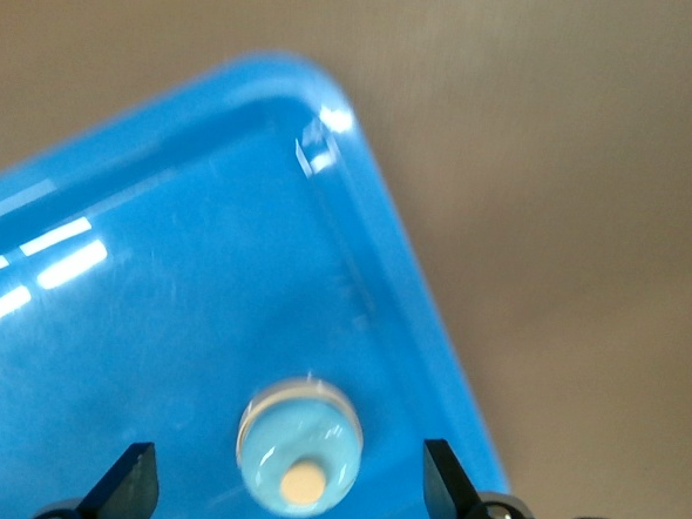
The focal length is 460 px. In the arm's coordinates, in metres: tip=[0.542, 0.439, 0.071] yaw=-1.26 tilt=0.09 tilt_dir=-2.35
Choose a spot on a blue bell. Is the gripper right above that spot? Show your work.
Blue bell: pixel (299, 451)
Where the gripper would land: (291, 372)
Offset right in the picture: about 0.003 m
Offset up in the picture: about -0.023 m
Picture right, in the arm's axes = (cos(yaw), sin(yaw)) = (cos(-1.26), sin(-1.26)) = (0.306, -0.952)
Picture up, in the arm's axes = (-sin(yaw), cos(yaw)) = (0.952, 0.306)
Move = offset right * picture right + offset up * picture up = 0.003 * (0.306, -0.952) + (-0.023) * (0.952, 0.306) = (-0.021, -0.010) m
Target = tip + move = (0.542, 0.439) + (-0.021, -0.010) = (0.521, 0.429) m
Length of the move = sqrt((-0.021)^2 + (-0.010)^2) = 0.023 m
Lined up (within 0.02 m)? 0.023 >= 0.02, so no
